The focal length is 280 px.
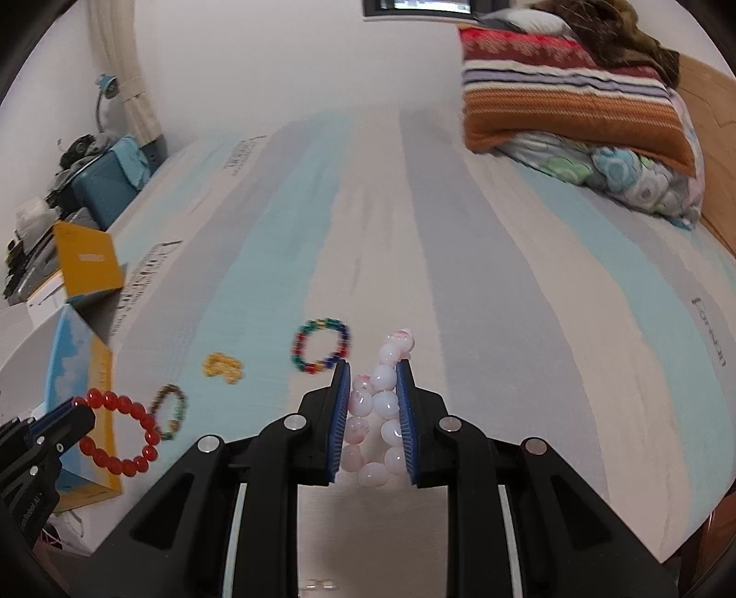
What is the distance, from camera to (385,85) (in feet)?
2.758

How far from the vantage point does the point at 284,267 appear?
386 mm

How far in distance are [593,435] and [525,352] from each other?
0.120m

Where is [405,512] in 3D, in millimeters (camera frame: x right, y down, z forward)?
(24, 167, 176)

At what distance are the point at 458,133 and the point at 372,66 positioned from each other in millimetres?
437

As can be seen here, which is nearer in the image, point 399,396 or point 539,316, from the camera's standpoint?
point 399,396

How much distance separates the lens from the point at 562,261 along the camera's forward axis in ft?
1.168

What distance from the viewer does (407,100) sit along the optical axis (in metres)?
0.886

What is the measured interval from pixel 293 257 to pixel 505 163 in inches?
23.33

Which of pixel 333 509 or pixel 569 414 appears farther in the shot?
pixel 569 414

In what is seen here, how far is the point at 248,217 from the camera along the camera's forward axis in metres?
0.509

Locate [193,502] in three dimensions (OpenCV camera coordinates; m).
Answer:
(-0.040, 0.044, 0.040)

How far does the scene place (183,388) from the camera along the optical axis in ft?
0.843

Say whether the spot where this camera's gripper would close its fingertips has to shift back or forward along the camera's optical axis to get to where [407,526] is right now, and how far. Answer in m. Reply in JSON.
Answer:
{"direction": "forward", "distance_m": 0.038}

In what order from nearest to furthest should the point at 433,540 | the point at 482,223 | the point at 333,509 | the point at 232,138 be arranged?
1. the point at 433,540
2. the point at 333,509
3. the point at 482,223
4. the point at 232,138

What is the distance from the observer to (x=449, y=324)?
11.71 inches

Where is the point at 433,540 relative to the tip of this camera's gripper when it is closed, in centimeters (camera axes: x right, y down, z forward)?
(4.3, 15.0, 2.8)

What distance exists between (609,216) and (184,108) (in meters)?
1.528

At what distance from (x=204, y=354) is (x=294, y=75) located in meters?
1.044

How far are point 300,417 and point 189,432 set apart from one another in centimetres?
24.7

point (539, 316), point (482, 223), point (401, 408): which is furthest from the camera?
point (482, 223)

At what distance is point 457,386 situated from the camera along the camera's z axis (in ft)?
0.811

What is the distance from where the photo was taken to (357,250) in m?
0.400

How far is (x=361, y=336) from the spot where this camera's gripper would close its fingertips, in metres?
0.167

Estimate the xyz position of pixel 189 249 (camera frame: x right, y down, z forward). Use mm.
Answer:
(-359, -97, 455)

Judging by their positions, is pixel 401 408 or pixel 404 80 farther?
pixel 404 80

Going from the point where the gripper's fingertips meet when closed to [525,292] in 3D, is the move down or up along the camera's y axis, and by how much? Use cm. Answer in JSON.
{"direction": "up", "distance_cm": 4.5}
